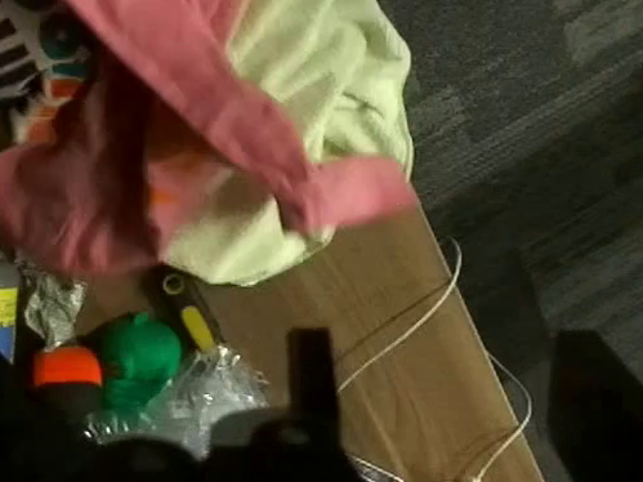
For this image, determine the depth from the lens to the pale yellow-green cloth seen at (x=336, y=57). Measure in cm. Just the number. 66.3
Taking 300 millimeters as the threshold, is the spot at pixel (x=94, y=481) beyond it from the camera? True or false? False
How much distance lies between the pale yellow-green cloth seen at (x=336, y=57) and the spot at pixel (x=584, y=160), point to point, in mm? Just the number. 1148
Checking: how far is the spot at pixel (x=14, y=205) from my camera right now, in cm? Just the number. 58.7
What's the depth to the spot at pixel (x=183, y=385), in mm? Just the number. 690
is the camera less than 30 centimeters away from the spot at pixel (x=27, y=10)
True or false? False
